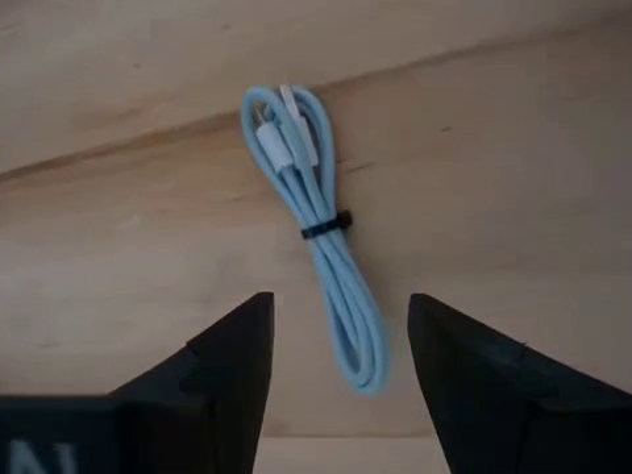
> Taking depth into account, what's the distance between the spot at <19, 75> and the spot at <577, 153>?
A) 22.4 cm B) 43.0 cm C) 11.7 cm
A
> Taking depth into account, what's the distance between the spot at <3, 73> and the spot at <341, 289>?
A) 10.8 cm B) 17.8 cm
B
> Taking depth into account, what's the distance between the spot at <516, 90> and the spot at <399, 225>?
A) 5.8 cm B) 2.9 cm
A
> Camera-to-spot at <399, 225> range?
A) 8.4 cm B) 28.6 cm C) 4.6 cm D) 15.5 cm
D
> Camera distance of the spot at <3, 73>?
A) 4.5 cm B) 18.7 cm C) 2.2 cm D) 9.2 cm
B
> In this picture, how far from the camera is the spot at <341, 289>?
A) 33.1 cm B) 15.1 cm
B
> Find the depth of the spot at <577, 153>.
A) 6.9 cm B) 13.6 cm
B
